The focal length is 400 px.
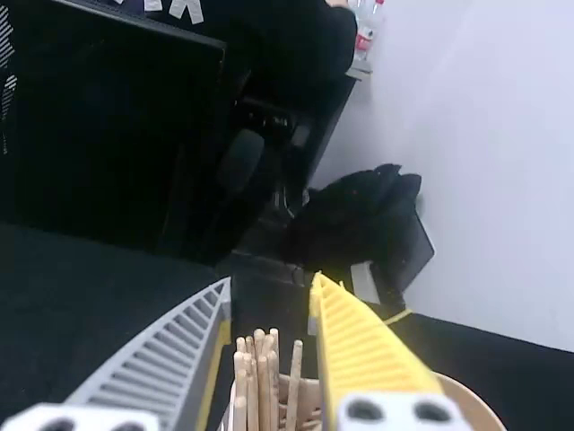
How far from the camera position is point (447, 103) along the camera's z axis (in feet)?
3.364

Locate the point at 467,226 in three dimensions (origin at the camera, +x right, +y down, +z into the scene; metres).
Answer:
(0.414, 0.025, 0.926)

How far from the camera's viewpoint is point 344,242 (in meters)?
1.383

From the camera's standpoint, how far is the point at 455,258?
0.957 m

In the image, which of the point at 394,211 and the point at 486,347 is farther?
the point at 394,211

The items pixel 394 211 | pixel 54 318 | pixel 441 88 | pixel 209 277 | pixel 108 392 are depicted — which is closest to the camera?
pixel 108 392

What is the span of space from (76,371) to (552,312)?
744mm

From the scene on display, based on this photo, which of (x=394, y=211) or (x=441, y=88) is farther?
(x=394, y=211)

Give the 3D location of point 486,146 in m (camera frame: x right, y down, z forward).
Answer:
(0.438, -0.150, 0.889)

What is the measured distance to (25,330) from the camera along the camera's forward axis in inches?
14.44

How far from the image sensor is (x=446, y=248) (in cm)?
99.0

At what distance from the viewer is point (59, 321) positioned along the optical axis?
38.3 centimetres

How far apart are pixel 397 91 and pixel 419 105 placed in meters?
0.122

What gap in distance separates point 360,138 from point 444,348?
1.016m

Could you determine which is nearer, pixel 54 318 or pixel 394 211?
pixel 54 318

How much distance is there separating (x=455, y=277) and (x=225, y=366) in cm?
71.7

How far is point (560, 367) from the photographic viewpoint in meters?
0.561

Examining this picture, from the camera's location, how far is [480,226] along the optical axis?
2.922 ft

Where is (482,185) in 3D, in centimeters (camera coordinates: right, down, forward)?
(43.3, -6.6, 89.3)

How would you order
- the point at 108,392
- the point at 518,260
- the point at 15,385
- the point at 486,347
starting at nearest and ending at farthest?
1. the point at 108,392
2. the point at 15,385
3. the point at 486,347
4. the point at 518,260

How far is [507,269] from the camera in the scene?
0.814m

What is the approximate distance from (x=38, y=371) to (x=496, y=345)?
21.21 inches

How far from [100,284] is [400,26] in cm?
115.5
